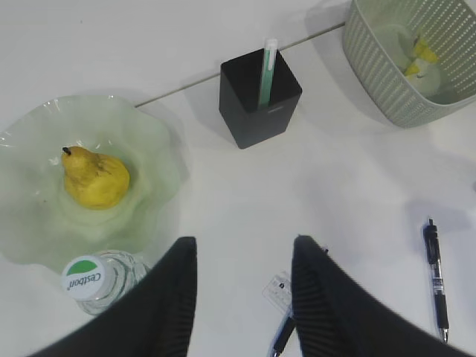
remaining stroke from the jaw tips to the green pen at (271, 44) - 0.351 meters
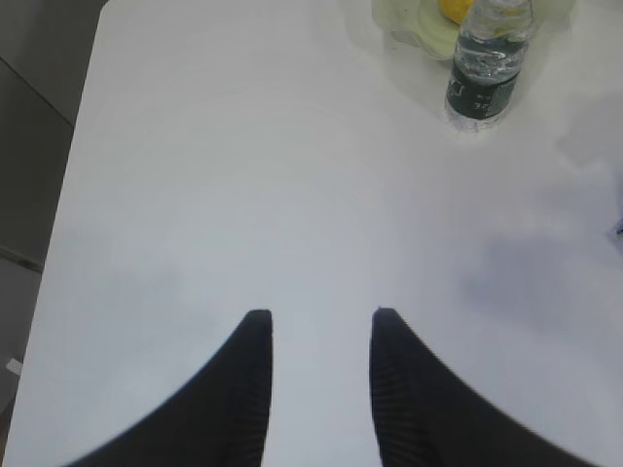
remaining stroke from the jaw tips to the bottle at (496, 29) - 0.312 meters
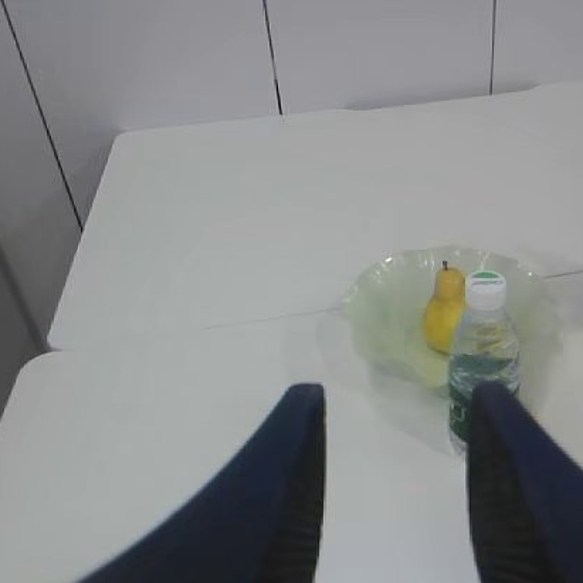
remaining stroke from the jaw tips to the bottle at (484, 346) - 0.380 meters
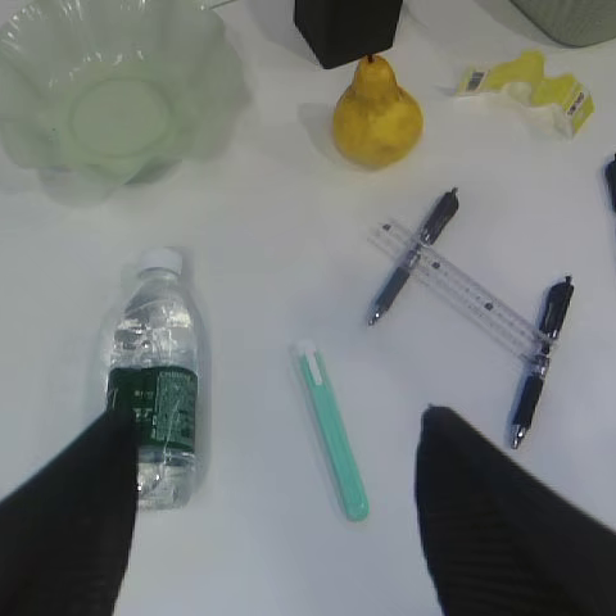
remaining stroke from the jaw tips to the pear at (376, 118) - 0.413 meters
